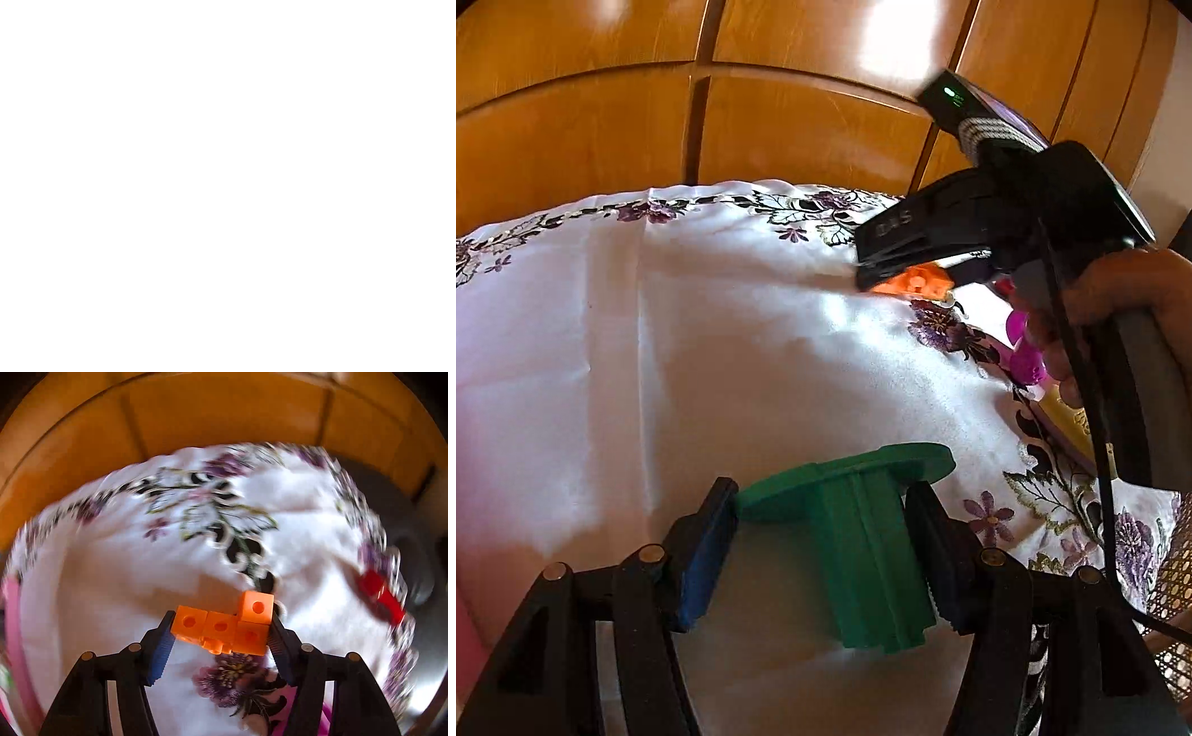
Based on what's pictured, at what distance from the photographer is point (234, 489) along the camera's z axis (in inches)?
7.07

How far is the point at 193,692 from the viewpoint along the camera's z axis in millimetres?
103

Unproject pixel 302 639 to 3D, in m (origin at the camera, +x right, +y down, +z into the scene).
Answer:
(0.064, 0.056, 0.114)

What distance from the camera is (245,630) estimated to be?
3.79 inches

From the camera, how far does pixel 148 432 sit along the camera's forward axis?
220 millimetres

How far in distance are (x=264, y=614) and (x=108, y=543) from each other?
0.17 meters

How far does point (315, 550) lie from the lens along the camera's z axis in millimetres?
145

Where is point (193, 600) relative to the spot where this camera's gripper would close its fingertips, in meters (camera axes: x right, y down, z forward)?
(-0.022, -0.010, 0.005)

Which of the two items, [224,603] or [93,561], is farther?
[93,561]

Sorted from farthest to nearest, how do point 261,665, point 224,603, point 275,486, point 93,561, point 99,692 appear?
point 275,486 > point 93,561 > point 224,603 > point 261,665 > point 99,692

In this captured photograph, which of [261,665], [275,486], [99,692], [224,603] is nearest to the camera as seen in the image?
[99,692]

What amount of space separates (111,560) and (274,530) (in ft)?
0.54

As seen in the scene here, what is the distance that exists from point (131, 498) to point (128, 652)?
18.8 centimetres

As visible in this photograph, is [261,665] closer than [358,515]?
Yes

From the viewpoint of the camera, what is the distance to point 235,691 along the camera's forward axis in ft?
0.33

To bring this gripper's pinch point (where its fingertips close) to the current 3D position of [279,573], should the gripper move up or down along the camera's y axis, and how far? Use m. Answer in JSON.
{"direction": "up", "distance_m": 0.031}

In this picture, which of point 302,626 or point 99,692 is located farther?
point 302,626

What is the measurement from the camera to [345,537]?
150 millimetres

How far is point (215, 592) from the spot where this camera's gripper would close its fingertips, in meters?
0.02

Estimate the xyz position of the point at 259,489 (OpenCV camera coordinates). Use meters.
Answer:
(0.045, -0.088, 0.179)

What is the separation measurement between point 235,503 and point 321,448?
24.9 centimetres

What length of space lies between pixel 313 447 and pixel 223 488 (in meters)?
0.22

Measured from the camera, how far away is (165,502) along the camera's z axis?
0.18 m

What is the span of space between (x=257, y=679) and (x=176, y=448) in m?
0.37

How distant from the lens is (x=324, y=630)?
0.378ft

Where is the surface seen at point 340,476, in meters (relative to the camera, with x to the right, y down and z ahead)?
(0.189, -0.144, 0.193)

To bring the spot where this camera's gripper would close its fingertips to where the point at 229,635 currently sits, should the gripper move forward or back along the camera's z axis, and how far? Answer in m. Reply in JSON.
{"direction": "back", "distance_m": 0.034}
